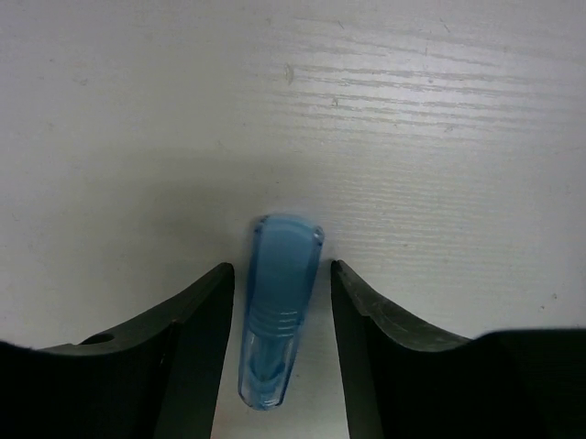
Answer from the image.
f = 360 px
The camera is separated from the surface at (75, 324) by 16 centimeters.
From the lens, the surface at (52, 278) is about 15 centimeters away.
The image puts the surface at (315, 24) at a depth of 13 centimeters.
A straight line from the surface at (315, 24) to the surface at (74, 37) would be 9 centimeters long.
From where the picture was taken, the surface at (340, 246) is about 15 centimeters away.
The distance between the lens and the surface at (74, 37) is 13 centimeters.
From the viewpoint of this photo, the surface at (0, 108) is 14 centimeters away.
